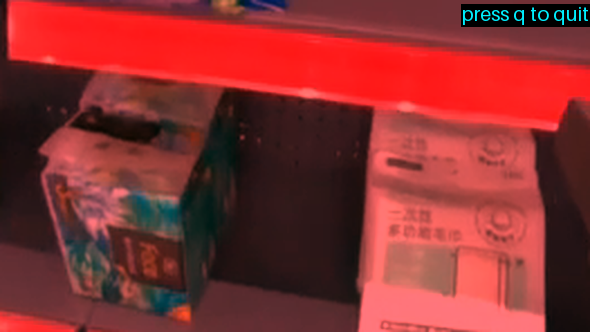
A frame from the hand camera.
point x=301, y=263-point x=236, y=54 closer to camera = point x=236, y=54
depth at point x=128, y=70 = 465mm
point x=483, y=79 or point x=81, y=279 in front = point x=483, y=79
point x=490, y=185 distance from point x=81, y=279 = 425mm
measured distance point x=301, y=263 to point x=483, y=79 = 411mm
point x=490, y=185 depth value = 767mm
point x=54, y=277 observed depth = 770mm
